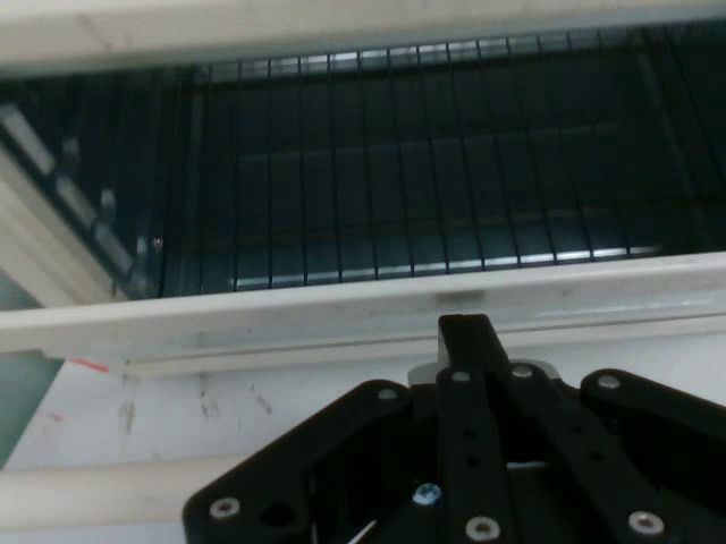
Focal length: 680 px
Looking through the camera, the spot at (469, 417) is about 12.5 centimeters away.
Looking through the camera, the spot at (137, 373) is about 44.0 centimeters away.
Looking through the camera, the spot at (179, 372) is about 43.8 centimeters away.
